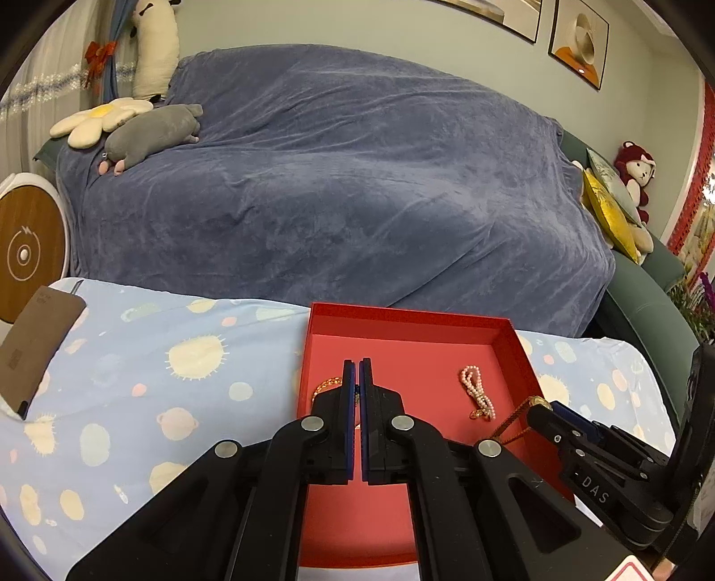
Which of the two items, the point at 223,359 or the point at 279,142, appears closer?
the point at 223,359

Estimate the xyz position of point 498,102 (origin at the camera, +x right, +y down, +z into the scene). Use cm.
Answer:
(69.0, -98.7, 98.6)

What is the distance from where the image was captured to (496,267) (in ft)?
2.501

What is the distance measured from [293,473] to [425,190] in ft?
2.661

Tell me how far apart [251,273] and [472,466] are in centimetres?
77.0

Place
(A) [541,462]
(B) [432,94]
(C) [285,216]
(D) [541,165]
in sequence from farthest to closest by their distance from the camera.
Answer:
1. (D) [541,165]
2. (B) [432,94]
3. (C) [285,216]
4. (A) [541,462]

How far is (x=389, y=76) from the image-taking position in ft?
2.878

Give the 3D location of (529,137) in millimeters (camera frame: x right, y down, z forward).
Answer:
(849, -814, 1012)

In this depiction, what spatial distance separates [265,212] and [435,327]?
0.549 metres

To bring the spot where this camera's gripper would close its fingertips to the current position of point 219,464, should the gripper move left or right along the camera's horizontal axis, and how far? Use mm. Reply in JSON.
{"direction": "left", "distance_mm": 37}

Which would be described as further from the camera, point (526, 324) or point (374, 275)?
point (526, 324)

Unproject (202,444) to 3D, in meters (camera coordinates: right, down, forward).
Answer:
(-0.138, 0.126, 0.191)

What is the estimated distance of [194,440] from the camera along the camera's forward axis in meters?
0.191

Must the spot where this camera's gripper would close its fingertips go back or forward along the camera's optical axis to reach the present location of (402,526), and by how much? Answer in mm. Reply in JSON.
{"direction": "forward", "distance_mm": 40}

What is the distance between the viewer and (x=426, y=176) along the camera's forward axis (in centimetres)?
84.1

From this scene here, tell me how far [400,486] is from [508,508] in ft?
0.635

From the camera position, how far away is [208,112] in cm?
88.9

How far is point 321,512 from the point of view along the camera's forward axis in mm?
173

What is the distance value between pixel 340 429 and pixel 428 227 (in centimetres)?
69.5

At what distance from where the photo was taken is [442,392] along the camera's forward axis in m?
0.279

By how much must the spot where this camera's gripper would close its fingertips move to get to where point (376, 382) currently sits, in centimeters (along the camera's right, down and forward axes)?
(1.8, 5.0, 14.7)

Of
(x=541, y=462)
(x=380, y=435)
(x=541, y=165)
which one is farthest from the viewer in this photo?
(x=541, y=165)

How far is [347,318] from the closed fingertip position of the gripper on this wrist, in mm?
165

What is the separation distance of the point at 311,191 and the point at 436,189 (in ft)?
1.238

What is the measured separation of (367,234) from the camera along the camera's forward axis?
0.706 m

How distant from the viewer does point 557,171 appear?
1.014 meters
